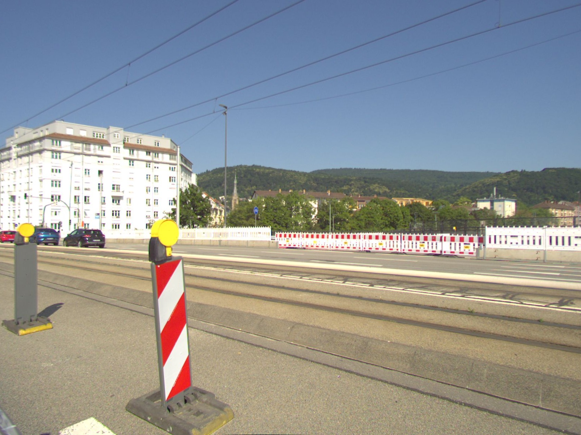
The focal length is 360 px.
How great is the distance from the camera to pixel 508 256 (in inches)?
644

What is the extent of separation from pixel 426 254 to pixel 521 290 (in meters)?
13.8

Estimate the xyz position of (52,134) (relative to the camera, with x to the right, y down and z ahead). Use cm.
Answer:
(-5030, -1715, 7337)

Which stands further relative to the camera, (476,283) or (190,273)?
(190,273)

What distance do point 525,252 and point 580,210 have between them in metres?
4.25

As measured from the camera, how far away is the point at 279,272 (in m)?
9.85

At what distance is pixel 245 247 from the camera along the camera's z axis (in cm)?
2633

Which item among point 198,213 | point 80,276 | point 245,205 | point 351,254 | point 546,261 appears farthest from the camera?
point 245,205

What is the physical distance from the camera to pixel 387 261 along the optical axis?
1528 cm

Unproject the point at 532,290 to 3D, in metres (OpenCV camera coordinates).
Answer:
(4.45, 1.32, 7.01)

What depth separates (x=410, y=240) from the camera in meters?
19.6

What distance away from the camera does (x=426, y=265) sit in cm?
1370

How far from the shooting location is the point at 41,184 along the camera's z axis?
7025cm

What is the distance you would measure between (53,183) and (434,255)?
75039mm

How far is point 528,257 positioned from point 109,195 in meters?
79.0

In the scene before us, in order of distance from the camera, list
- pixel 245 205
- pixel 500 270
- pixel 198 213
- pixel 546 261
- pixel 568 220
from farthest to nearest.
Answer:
pixel 245 205 → pixel 198 213 → pixel 568 220 → pixel 546 261 → pixel 500 270

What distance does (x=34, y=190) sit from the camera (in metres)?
71.1

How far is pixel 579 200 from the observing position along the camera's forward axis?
58.1ft

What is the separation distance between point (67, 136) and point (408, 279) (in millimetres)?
84594

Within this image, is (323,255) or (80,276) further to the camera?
(323,255)

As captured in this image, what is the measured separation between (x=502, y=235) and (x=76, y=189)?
7811 cm

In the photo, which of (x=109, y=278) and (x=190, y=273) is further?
(x=190, y=273)

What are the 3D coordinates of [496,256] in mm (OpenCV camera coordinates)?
(9044, 1700, 16674)
